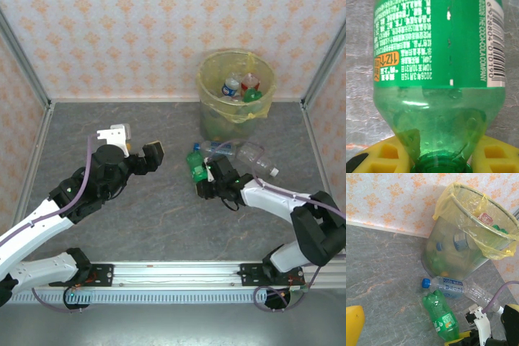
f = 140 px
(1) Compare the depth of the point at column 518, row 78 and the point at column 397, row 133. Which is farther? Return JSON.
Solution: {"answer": "point at column 518, row 78"}
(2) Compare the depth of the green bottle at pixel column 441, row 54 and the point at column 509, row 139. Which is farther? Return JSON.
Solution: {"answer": "point at column 509, row 139"}
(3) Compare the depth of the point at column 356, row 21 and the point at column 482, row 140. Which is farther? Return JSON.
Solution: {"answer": "point at column 356, row 21"}
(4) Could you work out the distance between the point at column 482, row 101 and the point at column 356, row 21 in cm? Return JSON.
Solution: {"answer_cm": 18.8}
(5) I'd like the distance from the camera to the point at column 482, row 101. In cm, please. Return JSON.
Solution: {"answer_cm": 6.2}
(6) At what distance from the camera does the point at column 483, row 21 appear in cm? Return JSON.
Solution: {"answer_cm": 6.3}
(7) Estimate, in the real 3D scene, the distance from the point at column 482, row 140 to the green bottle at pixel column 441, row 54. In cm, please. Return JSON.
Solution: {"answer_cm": 5.1}
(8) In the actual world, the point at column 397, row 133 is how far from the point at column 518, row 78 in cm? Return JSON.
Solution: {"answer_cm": 11.0}
